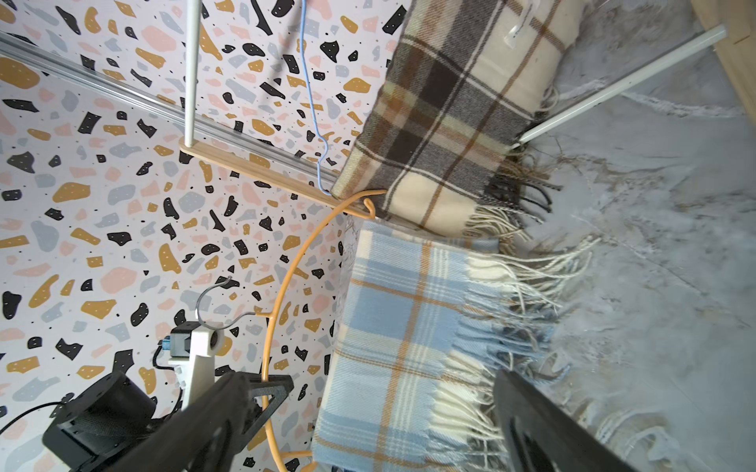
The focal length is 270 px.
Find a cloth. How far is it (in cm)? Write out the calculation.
Position in the image: (450, 315)
Edges: (341, 326), (528, 369)
Size in the image = sqrt((528 - 341)**2 + (369 - 326)**2) = 192 px
Real size ~ 25.2 cm
Depth = focal length * real size / size in the image = 270 * 25.2 / 192 = 35.4 cm
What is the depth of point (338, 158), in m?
0.872
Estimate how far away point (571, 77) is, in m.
0.385
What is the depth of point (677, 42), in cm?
29.7
